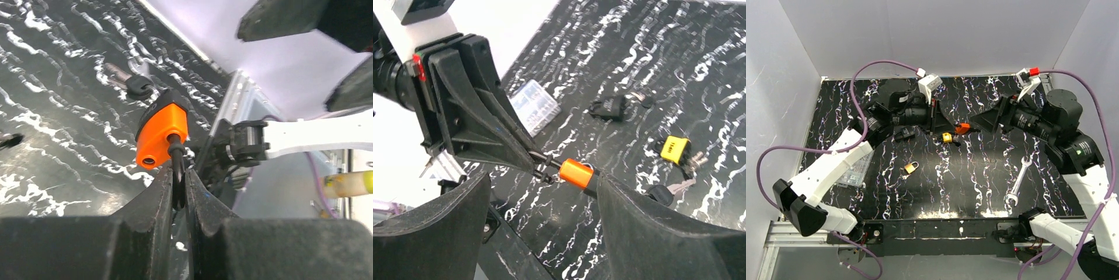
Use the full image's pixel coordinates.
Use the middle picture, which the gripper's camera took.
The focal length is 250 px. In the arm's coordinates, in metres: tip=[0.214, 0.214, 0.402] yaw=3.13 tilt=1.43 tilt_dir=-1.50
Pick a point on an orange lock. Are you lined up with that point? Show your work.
Orange lock: at (577, 173)
Going straight down, the gripper lands at: (653, 250)
Gap right in the picture ≈ 0.001 m
Gap up in the picture ≈ 0.023 m
Picture right, in the arm's axes = (cos(yaw), sin(yaw)) = (cos(3.13), sin(3.13)) = (-1.000, 0.012)
Picture up, in the arm's axes = (-sin(yaw), cos(yaw)) = (-0.012, -1.000)
Move = gap right × picture right + gap up × picture up = 0.001 × (-1.000, 0.012) + 0.023 × (-0.012, -1.000) = (-0.001, -0.023) m
Target = tip + move = (0.214, 0.214) + (-0.001, -0.023) = (0.213, 0.191) m
Length of the move = √((-0.001)² + (-0.023)²) = 0.023 m
Lined up (within 0.02 m)? 0.023 ≥ 0.02, so no
